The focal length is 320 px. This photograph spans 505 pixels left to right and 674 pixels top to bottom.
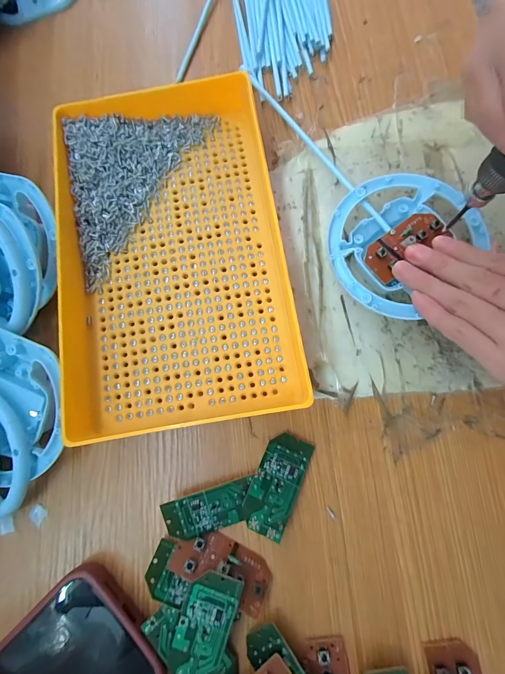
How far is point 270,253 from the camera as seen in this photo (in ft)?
0.769

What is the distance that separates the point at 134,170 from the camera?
0.245 m

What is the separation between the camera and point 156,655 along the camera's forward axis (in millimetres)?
187

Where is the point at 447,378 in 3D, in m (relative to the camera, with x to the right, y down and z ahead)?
(0.132, 0.028, 0.219)

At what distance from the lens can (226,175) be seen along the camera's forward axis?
25.0 cm

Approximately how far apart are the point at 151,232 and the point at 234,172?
0.079 m

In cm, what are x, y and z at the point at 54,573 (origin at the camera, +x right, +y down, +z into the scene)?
(-12.7, 15.2, 20.7)

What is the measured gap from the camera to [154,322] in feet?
0.745

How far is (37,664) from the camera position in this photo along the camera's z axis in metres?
0.221

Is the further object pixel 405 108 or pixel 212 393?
pixel 405 108

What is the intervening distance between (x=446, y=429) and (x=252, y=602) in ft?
0.529

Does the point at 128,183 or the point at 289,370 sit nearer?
the point at 289,370

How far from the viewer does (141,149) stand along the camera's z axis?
0.811 feet

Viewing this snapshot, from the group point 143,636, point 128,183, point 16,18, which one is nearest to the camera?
point 143,636

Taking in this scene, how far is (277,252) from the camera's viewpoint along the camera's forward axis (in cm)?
23.5

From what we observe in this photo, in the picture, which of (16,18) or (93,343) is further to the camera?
(16,18)

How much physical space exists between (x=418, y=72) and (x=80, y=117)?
278 mm

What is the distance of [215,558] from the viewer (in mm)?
198

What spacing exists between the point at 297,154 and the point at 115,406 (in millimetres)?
238

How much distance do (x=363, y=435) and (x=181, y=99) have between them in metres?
0.280

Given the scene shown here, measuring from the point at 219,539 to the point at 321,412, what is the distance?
0.104 m

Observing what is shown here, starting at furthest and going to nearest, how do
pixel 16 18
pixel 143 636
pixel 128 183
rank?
pixel 16 18, pixel 128 183, pixel 143 636

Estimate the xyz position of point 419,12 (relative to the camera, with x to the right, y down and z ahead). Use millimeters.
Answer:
(150, -292, 291)
